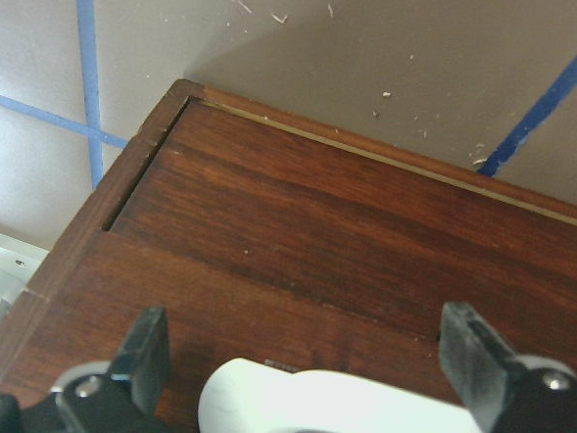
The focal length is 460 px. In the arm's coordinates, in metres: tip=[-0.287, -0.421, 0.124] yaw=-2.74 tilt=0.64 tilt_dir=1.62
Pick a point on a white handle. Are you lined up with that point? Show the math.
White handle: at (332, 404)
Spot straight below the gripper: (354, 100)
Gap right in the picture ≈ 0.015 m (as if seen from straight overhead; perspective puts the point's pixel left of the landing spot)
Gap up in the picture ≈ -0.032 m
Picture right, in the arm's axes = (cos(yaw), sin(yaw)) = (cos(-2.74), sin(-2.74)) = (-0.920, -0.391)
Picture up, in the arm's axes = (-sin(yaw), cos(yaw)) = (0.391, -0.920)
Move = gap right * picture right + gap up * picture up = 0.015 * (-0.920, -0.391) + (-0.032) * (0.391, -0.920) = (-0.026, 0.024) m
Target = tip + move = (-0.287, -0.421) + (-0.026, 0.024) = (-0.313, -0.397) m
Distance to move = sqrt((-0.026)^2 + 0.024^2) = 0.035 m
Lined up (within 0.02 m)? 0.035 >= 0.02, so no
